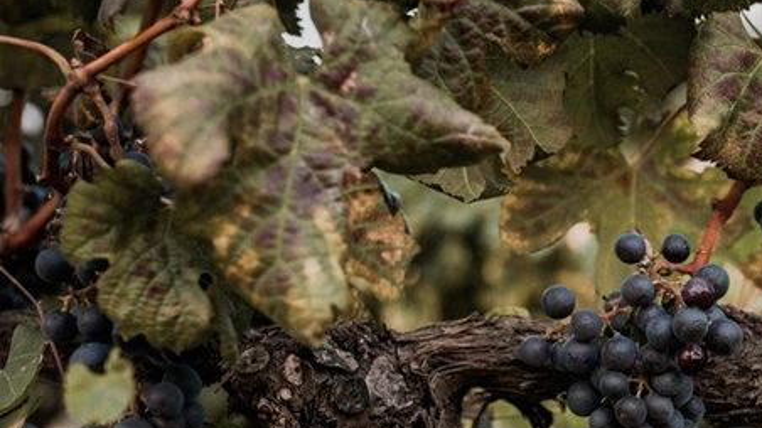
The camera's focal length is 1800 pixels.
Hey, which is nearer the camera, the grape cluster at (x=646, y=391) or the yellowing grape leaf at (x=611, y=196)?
The grape cluster.
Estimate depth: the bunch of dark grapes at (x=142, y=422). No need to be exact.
70 centimeters.
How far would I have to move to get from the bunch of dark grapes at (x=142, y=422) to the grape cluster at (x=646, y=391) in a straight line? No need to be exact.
20 centimeters.
